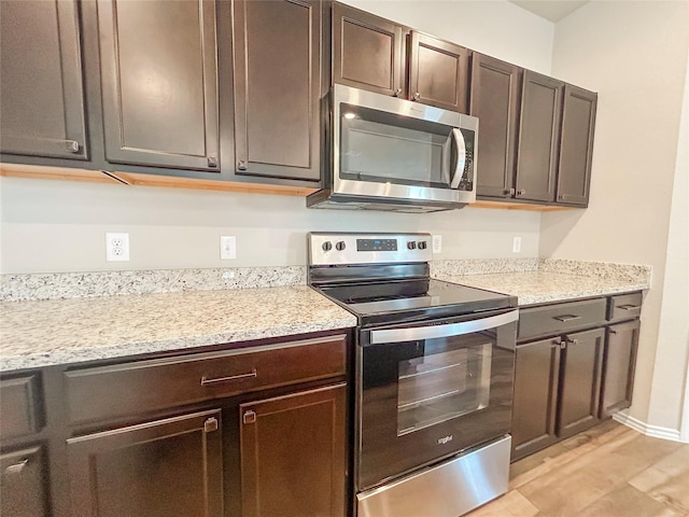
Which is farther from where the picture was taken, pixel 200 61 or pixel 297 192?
pixel 297 192

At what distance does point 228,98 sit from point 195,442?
3.94ft

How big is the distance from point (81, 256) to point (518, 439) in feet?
7.19

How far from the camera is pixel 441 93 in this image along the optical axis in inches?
64.0

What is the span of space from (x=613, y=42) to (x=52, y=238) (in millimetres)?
3327

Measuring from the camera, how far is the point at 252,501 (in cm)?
106

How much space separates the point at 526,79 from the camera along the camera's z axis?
190 centimetres

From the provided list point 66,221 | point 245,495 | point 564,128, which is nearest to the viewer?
point 245,495

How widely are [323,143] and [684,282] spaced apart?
7.22 ft

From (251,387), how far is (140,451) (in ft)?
1.10

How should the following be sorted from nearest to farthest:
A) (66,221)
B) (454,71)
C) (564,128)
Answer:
(66,221)
(454,71)
(564,128)

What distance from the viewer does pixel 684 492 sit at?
154cm

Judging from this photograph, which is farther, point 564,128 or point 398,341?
point 564,128

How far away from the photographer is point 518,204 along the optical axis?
2049 millimetres

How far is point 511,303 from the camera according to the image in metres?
1.45

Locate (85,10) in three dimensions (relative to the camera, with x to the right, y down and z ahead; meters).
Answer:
(-0.83, -0.79, 1.02)

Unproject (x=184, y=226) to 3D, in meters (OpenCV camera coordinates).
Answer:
(-0.74, -0.15, 1.49)

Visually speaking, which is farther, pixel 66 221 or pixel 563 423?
pixel 563 423

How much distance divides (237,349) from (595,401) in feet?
6.84

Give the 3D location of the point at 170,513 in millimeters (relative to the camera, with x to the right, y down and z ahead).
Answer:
(-522, 765, 963)

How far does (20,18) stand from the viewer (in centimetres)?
96

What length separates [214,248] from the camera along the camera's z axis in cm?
155

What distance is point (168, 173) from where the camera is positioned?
3.92 ft
